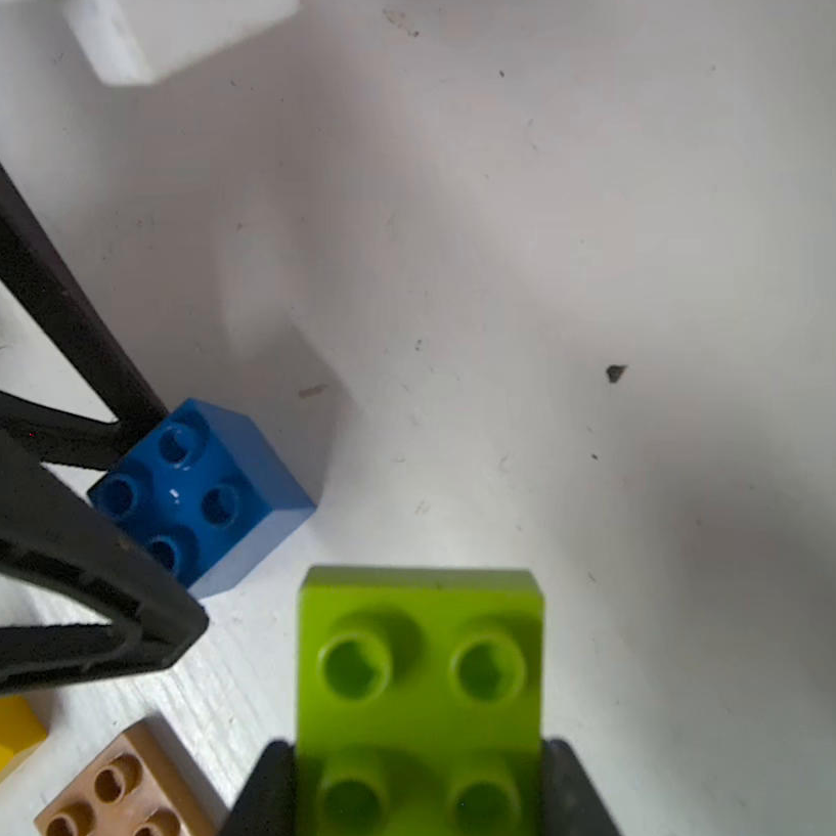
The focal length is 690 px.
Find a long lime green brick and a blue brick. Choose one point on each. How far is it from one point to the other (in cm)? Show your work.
Long lime green brick: pixel (416, 642), depth ≈ 8.2 cm
Blue brick: pixel (205, 497), depth ≈ 14.7 cm
Gap across the image ≈ 4.5 cm
Depth gap = 14.7 - 8.2 = 6.5 cm
Straight-line distance = √(gap across the image² + depth gap²) = √(4.5² + 6.5²) = 7.9 cm
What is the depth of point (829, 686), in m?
0.166
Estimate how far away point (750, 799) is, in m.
0.164
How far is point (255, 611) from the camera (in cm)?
18.4
